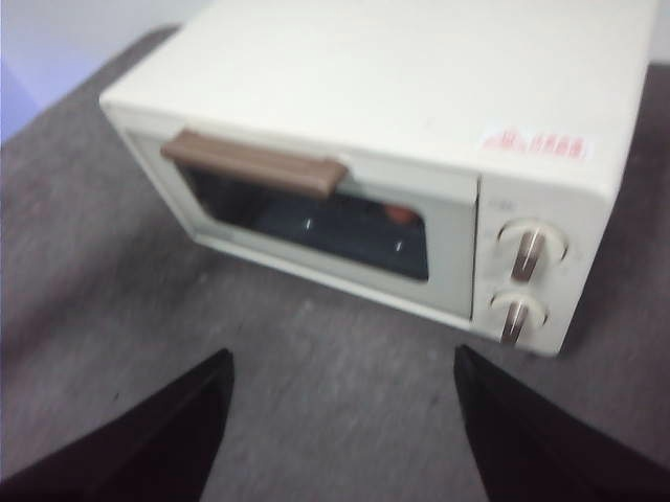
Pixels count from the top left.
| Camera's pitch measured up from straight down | 40° |
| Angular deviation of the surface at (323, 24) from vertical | 90° |
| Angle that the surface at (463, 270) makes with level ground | 89° |
